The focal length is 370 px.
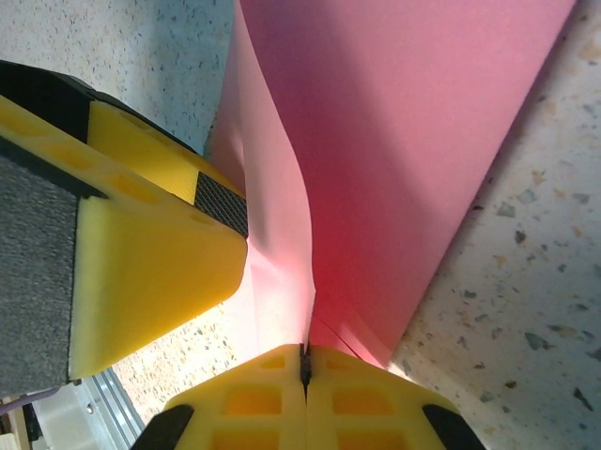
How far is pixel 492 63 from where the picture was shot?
0.07 meters

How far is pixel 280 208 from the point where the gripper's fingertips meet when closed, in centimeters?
4.6

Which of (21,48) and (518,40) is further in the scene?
(21,48)

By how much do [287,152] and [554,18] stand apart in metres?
0.07

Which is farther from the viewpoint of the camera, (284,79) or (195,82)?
(195,82)

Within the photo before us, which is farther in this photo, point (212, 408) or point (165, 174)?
point (165, 174)

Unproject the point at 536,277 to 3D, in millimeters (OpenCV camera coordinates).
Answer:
(45, 9, 70)

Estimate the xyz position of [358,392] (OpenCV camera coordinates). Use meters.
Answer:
(0.011, 0.032, 0.070)

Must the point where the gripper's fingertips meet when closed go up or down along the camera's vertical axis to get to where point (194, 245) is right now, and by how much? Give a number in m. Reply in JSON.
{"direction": "up", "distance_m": 0.031}

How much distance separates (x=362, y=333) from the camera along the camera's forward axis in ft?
0.34

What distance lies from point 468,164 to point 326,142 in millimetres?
38

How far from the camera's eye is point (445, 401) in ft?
0.21

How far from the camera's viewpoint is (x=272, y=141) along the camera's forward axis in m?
0.11

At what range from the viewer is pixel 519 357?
0.245ft

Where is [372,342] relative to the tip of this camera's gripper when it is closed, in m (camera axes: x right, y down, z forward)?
(0.018, -0.003, 0.008)

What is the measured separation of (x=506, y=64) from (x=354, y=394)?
0.223 ft

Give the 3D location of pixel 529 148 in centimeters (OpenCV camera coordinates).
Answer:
(4.2, -1.5, 6.7)

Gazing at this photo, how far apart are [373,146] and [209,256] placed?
4.7cm

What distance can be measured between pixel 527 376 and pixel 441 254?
0.03 metres

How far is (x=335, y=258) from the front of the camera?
4.13 inches

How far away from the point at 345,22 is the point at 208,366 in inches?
6.02

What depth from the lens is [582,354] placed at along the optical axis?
0.07 m

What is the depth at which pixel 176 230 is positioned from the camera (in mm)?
71

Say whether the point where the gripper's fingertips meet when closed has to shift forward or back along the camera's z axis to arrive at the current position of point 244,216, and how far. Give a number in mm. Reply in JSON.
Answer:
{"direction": "forward", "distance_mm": 31}

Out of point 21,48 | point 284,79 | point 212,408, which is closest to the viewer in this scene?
point 212,408

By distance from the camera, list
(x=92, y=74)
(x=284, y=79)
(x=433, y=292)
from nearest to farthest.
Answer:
(x=433, y=292)
(x=284, y=79)
(x=92, y=74)

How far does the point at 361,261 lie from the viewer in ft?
0.32
